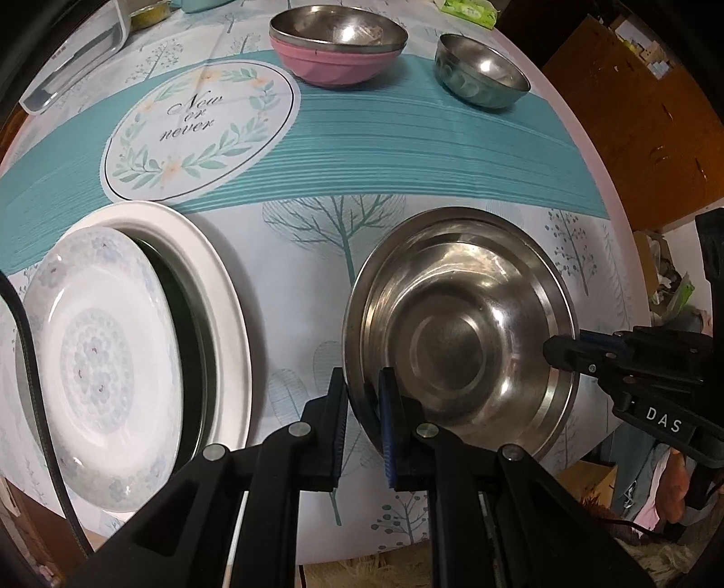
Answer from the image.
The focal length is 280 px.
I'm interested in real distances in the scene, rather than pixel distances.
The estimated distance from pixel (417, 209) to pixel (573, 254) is 179 millimetres.
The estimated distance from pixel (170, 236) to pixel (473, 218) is 177 millimetres.
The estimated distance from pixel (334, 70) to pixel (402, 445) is 250 millimetres.
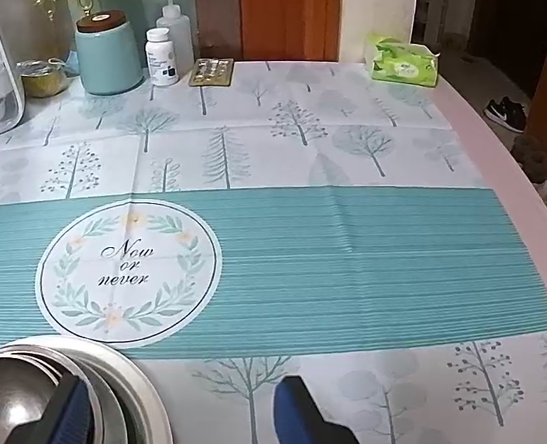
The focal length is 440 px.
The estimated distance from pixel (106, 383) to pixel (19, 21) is 794 millimetres.
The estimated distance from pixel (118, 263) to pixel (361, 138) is 395 millimetres.
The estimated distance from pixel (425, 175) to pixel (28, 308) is 533 millimetres.
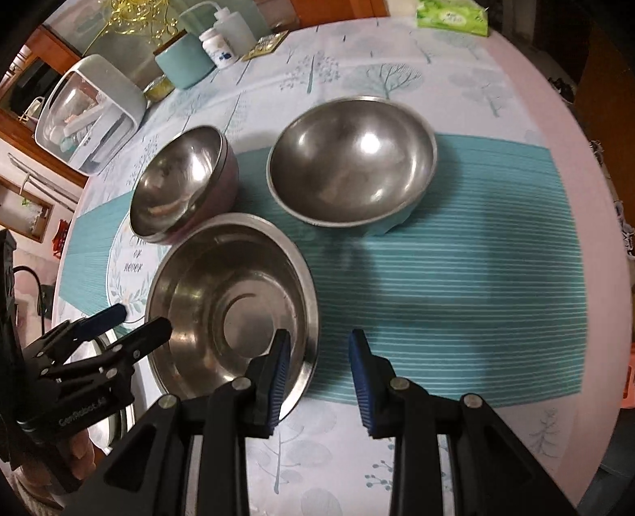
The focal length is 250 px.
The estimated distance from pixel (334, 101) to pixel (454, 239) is 135 millimetres.
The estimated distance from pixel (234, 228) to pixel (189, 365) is 115 millimetres.
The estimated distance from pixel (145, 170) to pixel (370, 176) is 229 millimetres.
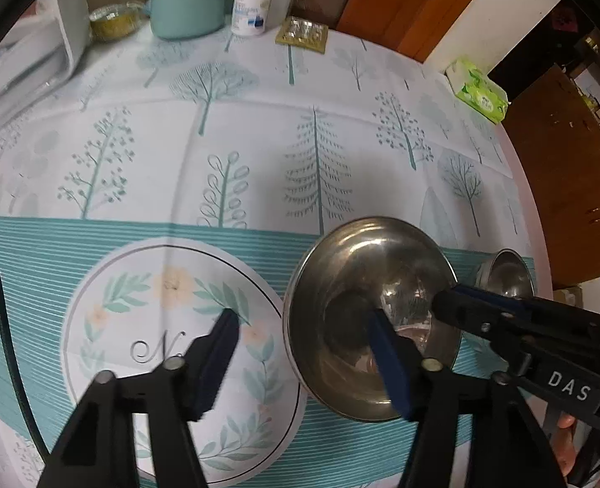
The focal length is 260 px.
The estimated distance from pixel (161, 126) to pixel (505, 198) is 474 millimetres.
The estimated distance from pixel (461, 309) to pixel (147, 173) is 247 millimetres.
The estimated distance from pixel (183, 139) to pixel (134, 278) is 128 millimetres.
